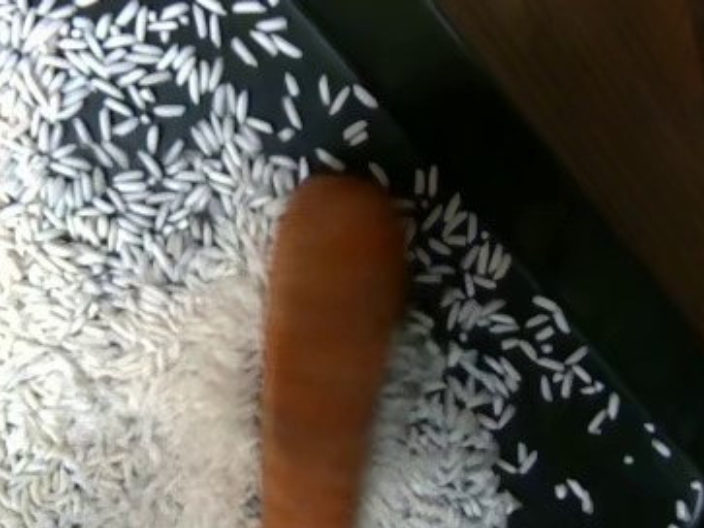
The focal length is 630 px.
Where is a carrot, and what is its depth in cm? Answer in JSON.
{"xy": [338, 259], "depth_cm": 12.2}
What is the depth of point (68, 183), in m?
0.138
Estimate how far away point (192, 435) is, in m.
0.155
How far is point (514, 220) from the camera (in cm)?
14.5
